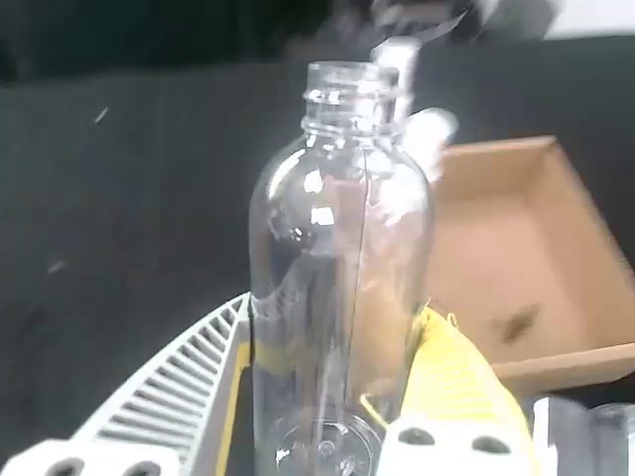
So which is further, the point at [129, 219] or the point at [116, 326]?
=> the point at [129, 219]
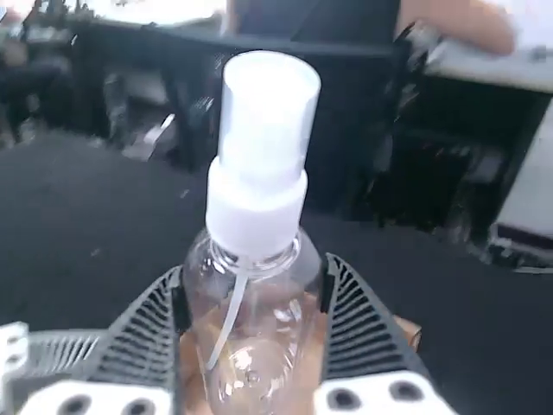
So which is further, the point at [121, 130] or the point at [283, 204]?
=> the point at [121, 130]
